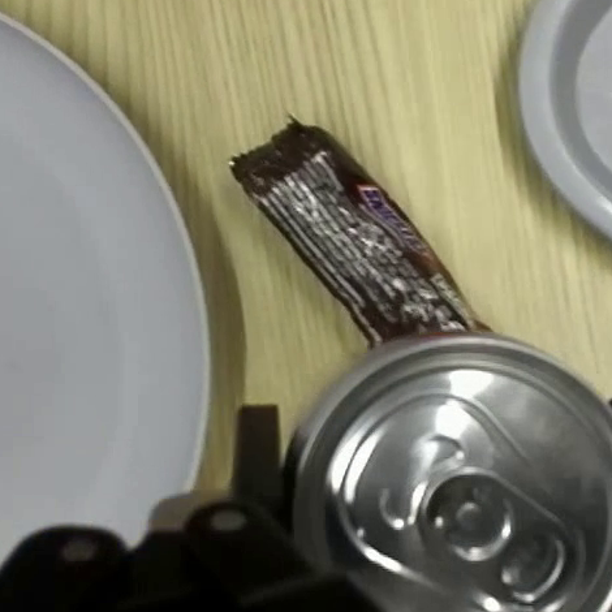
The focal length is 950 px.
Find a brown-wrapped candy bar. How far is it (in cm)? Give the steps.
Location: (323, 202)
Edge pixels: (319, 276), (400, 209)
Span in the image = √((400 − 319)² + (276 − 209)²) = 105 px
Real span ≈ 3.3 cm
Distance = focal length × real span / span in the image = 950 × 3.3 / 105 = 29.9 cm
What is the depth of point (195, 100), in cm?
32.7
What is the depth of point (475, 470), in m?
0.153
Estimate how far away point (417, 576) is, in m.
0.153
